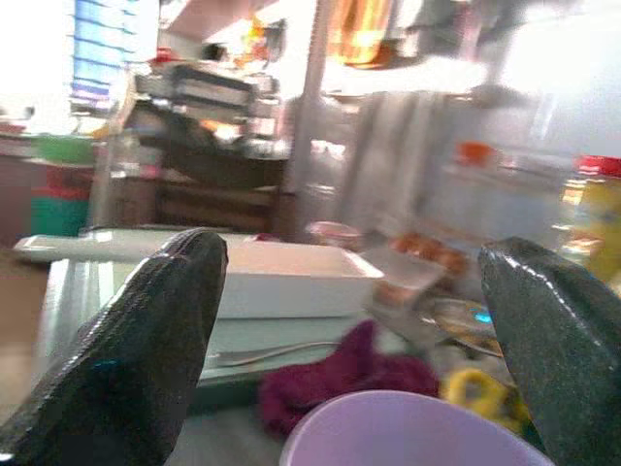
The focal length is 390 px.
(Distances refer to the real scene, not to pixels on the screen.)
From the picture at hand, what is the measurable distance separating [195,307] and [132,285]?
0.014 meters

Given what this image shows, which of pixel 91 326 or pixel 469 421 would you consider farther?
pixel 469 421

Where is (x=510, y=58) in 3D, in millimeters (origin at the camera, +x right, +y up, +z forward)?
(384, 324, 756)

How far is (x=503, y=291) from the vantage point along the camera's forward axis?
0.284 feet

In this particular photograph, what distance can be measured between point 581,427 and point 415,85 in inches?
37.90

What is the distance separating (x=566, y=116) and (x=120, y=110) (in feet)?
3.731

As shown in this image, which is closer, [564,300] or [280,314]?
[564,300]

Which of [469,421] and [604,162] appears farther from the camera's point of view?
[604,162]

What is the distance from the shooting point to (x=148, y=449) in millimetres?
65

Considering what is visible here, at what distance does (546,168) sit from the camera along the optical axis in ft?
2.175

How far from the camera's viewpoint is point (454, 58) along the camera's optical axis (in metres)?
0.847

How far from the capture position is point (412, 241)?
712 mm

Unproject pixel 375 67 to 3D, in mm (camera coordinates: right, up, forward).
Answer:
(171, 427, 1052)

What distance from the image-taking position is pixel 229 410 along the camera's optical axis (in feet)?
0.926

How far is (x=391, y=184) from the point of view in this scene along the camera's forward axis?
94.9 centimetres

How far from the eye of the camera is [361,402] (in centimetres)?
21.9

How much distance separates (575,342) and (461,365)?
0.347 metres

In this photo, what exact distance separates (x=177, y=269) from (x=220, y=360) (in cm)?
24.9

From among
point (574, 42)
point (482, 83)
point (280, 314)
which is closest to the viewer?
point (280, 314)

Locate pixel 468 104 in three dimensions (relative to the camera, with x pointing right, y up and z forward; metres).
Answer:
(0.326, 0.256, 0.818)

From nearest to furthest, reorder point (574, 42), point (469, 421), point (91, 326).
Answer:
point (91, 326) < point (469, 421) < point (574, 42)

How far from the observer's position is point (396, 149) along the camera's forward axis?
944 millimetres

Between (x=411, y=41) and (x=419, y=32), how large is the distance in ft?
0.085
